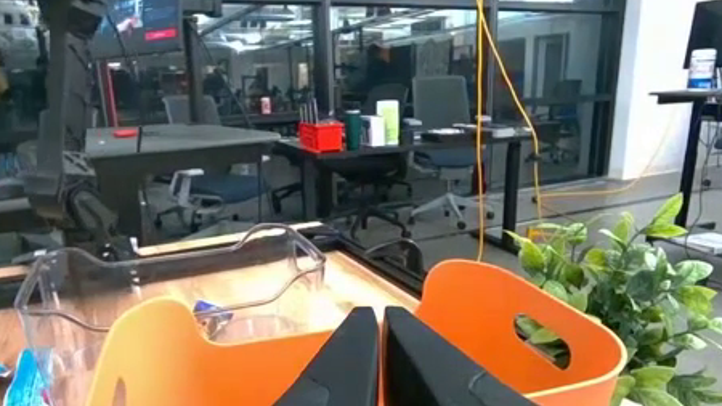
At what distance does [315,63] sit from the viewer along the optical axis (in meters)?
3.881

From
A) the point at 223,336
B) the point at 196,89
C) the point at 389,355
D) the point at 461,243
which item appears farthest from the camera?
the point at 461,243

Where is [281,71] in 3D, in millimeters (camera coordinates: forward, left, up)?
(3845, 588, 962)

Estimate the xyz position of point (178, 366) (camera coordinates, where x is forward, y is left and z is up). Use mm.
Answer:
(362, 132, -119)

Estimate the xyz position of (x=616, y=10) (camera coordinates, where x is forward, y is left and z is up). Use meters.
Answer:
(4.907, -2.302, 1.732)

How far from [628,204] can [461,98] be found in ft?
5.690

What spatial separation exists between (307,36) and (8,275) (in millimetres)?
3444

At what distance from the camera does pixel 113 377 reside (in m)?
0.302

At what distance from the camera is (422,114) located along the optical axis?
11.616 ft

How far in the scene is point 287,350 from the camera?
0.400 meters

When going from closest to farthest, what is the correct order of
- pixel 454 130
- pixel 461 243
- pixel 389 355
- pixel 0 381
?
pixel 389 355
pixel 0 381
pixel 454 130
pixel 461 243

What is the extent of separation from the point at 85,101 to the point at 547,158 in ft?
15.617

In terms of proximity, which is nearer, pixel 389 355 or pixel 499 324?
pixel 389 355

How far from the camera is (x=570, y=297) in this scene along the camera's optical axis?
1.199 feet

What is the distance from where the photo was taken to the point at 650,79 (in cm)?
480.4

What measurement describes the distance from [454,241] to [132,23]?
2.875 metres

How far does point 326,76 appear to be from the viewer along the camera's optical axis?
151.19 inches

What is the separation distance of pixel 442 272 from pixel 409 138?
2.508 metres

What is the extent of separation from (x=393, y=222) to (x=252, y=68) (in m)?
1.561

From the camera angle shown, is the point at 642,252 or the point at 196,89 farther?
the point at 196,89

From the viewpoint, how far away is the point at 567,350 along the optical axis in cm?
33.0

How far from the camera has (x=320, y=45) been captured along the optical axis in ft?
12.578
